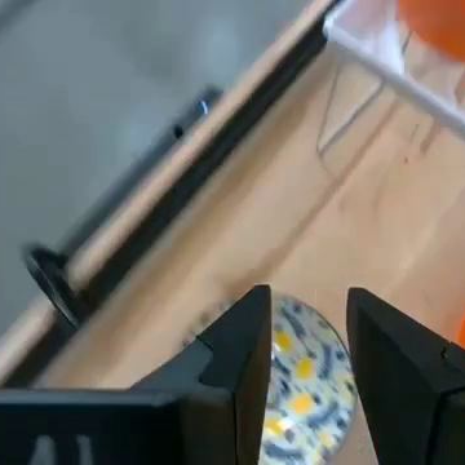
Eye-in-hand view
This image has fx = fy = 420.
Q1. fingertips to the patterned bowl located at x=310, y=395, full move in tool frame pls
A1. Right 14 mm, down 170 mm, forward 164 mm

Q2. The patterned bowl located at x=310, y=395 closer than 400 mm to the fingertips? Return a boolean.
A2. True

